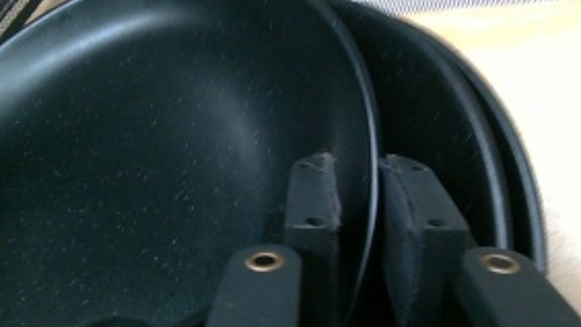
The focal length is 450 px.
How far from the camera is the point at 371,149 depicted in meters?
0.106

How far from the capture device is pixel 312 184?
91 mm

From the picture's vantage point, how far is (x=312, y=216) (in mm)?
78

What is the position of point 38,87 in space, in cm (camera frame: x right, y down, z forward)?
(-11.8, -3.6, 22.0)

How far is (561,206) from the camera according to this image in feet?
0.398

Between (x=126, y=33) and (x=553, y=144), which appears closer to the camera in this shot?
(x=553, y=144)

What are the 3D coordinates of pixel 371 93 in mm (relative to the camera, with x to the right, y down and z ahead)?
(22, -19, 120)

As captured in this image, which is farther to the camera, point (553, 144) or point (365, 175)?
point (553, 144)

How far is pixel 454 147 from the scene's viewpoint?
103 mm

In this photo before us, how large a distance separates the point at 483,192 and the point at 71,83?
0.643ft

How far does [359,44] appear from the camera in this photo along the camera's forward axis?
141mm

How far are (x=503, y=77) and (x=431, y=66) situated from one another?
4.4 cm

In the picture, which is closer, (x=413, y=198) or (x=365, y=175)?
(x=413, y=198)

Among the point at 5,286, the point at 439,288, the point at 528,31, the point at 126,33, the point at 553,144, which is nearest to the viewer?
the point at 439,288

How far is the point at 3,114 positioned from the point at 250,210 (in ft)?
0.457

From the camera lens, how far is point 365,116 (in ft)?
0.384

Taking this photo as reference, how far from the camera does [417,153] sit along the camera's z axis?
108 millimetres

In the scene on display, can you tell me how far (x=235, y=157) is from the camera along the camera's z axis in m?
0.172

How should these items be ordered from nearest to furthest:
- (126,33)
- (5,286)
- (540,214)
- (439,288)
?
(439,288) < (540,214) < (5,286) < (126,33)

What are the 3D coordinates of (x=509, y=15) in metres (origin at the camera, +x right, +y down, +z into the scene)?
(0.082, -0.055, 0.163)

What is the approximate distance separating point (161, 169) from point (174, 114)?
0.025 meters

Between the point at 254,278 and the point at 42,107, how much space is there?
0.630 feet

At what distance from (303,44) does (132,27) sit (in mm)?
97
